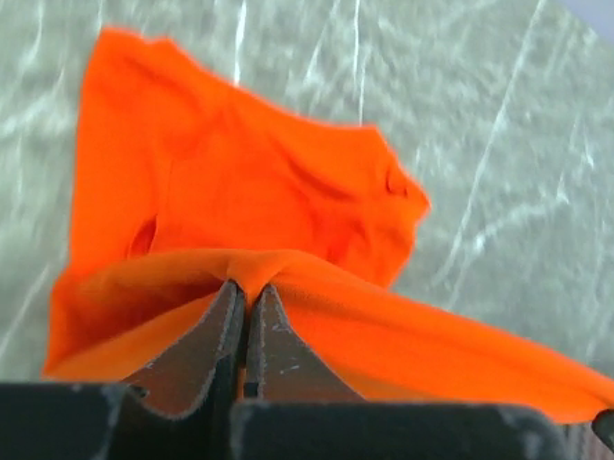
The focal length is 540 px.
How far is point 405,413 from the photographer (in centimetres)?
3.3

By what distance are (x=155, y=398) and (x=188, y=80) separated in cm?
28.3

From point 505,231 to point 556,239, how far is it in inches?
3.32

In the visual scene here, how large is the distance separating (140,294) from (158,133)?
118 mm

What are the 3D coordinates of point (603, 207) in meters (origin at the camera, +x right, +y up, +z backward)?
(0.330, 0.025, -0.620)

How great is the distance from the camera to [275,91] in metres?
0.374

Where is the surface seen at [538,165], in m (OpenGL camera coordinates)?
(0.229, 0.065, -0.550)

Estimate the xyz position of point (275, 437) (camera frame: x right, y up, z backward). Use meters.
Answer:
(-0.002, -0.012, -0.032)

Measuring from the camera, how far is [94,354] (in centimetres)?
26.0

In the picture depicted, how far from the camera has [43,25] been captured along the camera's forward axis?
0.288 m

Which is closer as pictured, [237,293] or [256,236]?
[237,293]

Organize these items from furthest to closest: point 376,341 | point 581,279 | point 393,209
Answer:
1. point 581,279
2. point 393,209
3. point 376,341

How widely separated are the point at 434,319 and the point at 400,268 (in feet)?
0.745

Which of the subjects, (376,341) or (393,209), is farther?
(393,209)

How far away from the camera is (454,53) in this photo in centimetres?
47.9

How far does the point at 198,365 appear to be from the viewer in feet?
0.286

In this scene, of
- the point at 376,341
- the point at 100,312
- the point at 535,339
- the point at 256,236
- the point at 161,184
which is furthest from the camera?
the point at 535,339

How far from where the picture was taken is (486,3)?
1.650ft

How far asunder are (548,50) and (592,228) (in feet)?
0.652

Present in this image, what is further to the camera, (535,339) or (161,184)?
(535,339)

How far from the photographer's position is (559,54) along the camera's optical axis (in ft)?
1.876

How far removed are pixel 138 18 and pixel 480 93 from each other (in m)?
0.314

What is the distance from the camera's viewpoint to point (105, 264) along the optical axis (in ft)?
0.980
